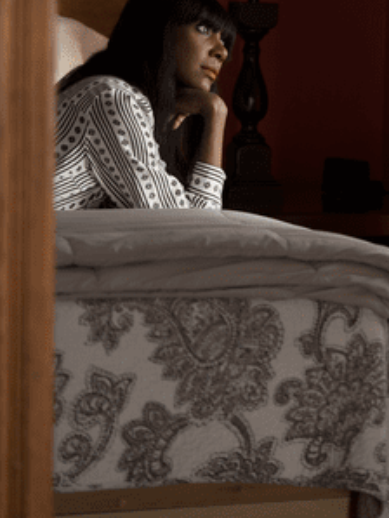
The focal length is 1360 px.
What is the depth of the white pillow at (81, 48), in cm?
363.3
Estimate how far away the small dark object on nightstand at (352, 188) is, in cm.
407.8
